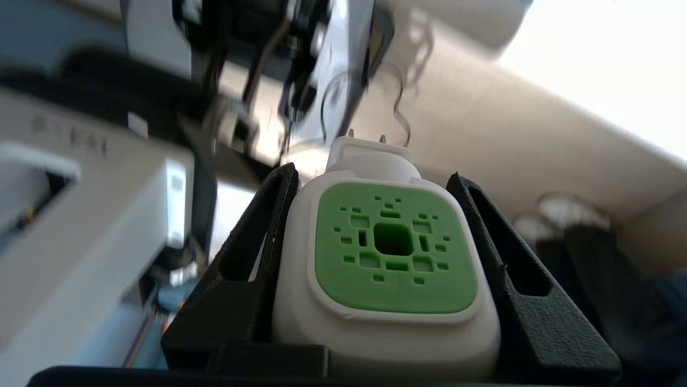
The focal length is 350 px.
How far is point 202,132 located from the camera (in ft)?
1.202

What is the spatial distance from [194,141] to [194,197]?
65mm

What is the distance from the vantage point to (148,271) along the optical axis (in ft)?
1.517

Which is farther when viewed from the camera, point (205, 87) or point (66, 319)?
point (205, 87)

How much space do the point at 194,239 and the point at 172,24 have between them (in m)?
0.657

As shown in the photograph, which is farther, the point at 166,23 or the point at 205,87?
the point at 166,23

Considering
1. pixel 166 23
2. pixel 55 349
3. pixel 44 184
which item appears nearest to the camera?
pixel 55 349

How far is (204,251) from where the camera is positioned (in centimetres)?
43.4

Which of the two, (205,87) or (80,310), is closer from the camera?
(80,310)

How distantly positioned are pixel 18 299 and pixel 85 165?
121mm

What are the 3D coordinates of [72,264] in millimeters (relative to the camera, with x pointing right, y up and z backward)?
(-196, -51, -248)

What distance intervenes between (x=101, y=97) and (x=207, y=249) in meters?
0.198

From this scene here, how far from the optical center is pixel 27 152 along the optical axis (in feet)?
0.967

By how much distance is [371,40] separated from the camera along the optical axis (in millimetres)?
793

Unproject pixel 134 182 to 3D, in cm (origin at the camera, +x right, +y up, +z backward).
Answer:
(-18.5, 1.0, -30.6)

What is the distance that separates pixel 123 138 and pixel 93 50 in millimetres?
174

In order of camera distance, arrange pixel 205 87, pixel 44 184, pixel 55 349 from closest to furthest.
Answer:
pixel 55 349
pixel 44 184
pixel 205 87

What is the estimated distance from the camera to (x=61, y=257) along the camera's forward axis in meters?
0.249

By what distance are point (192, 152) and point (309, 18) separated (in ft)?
1.909

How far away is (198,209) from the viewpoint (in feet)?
1.280

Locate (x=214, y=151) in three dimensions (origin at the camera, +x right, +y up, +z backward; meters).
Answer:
(-0.132, 0.043, -0.354)

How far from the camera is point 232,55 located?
33.86 inches

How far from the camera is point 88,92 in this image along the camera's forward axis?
35.5cm
